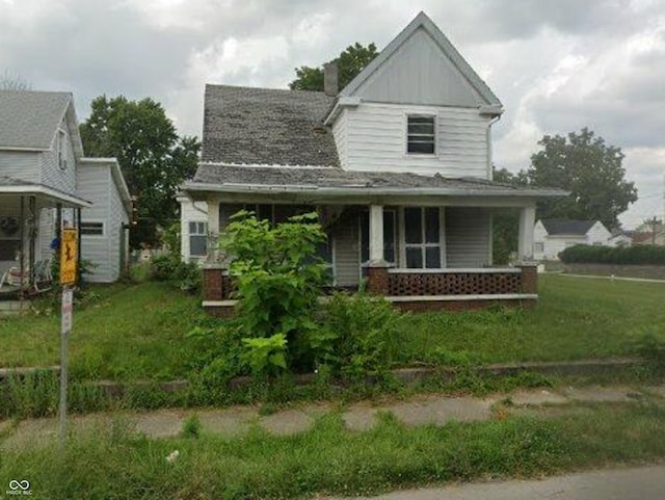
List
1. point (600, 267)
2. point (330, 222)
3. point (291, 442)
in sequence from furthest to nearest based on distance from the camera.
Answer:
point (600, 267), point (330, 222), point (291, 442)

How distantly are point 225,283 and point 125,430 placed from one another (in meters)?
6.07

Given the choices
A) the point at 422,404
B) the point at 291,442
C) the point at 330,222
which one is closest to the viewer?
the point at 291,442

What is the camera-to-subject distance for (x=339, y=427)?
5.38m

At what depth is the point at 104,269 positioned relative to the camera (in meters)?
20.8

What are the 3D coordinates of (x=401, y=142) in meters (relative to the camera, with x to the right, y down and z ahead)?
(1.85, -2.87, 14.49)

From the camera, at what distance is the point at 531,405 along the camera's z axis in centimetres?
623

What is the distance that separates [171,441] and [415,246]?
994cm

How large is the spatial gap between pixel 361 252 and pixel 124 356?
305 inches

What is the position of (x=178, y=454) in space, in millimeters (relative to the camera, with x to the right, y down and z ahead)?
(-1313, 1742, 4598)

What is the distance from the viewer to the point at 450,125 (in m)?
14.8

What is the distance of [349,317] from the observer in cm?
727

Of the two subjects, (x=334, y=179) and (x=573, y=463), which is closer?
(x=573, y=463)

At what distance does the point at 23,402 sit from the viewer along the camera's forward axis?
5.91 metres

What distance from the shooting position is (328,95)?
763 inches

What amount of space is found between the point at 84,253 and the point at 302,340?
1661 cm

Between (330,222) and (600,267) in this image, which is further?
(600,267)

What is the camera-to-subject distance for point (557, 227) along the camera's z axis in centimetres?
6775

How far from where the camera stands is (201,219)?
21.5 m

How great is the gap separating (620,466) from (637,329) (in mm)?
3894

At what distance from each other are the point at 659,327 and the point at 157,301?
1061 centimetres

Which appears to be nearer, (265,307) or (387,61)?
(265,307)

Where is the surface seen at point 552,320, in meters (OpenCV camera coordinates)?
(4.21, 1.35, 10.36)
